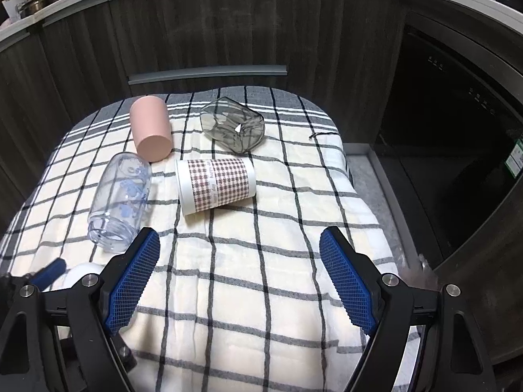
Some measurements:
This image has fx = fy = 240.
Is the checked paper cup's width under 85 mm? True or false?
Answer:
true
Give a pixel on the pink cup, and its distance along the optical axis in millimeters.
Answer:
150,128, 361 mm
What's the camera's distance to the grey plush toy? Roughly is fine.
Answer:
not in view
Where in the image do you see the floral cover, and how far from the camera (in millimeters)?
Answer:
not in the image
